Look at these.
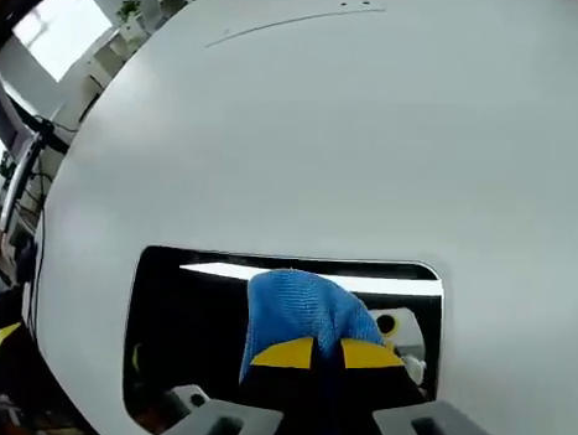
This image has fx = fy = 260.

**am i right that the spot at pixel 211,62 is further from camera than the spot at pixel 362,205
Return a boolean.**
True

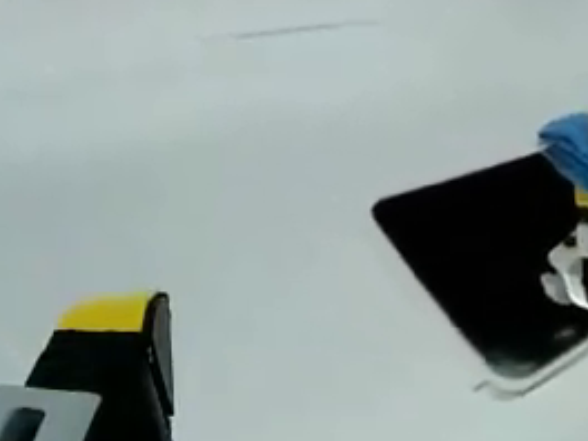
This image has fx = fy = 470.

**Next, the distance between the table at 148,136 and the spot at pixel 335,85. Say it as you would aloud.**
Two hundred five millimetres

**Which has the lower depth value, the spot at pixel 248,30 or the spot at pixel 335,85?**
The spot at pixel 335,85

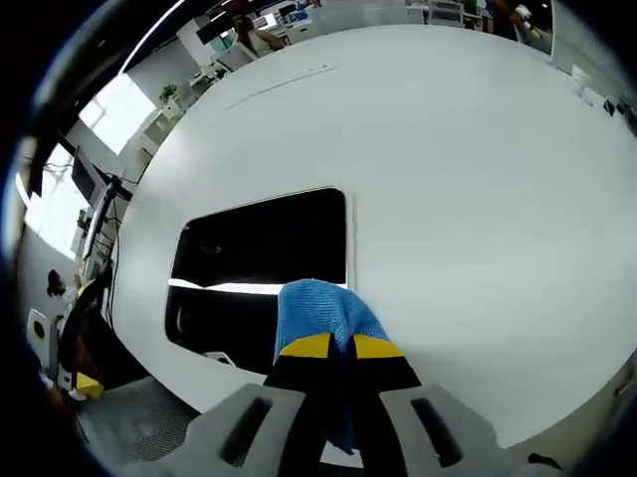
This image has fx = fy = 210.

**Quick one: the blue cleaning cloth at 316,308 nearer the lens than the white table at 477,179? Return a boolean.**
True

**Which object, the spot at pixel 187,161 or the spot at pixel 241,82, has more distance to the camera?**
The spot at pixel 241,82

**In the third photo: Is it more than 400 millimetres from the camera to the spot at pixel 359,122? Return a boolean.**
False

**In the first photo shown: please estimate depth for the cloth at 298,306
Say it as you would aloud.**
One hundred eleven millimetres

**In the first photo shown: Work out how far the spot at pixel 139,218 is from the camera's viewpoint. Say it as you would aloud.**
Two hundred twenty-six millimetres

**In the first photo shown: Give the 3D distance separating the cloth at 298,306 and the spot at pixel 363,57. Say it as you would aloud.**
Two hundred forty-one millimetres

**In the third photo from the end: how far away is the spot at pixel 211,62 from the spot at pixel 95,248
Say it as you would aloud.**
Two hundred ninety millimetres

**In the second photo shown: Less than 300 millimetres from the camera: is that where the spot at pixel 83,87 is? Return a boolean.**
False

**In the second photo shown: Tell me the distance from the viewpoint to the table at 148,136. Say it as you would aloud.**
Four hundred thirty-four millimetres

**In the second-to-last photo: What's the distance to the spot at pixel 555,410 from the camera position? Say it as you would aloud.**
Two hundred ten millimetres

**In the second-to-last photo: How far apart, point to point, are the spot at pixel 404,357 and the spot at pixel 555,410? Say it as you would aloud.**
Eighty-eight millimetres

